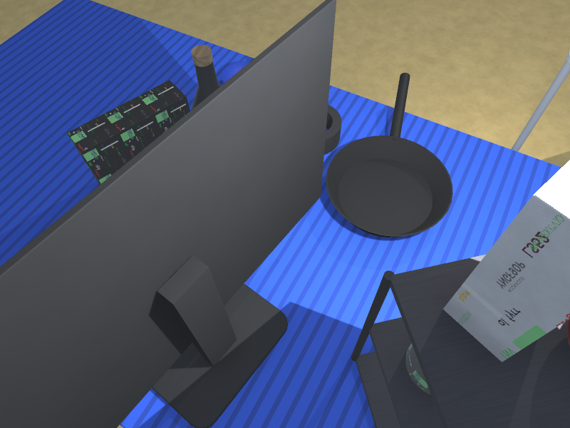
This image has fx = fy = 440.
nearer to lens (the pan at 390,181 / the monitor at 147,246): monitor
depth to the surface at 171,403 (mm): 662
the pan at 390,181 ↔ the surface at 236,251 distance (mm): 422
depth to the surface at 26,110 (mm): 1027
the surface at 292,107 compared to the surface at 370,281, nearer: surface at 292,107
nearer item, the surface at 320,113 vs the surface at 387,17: surface at 320,113
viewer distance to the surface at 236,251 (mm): 592
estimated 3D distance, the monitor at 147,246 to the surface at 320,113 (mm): 296
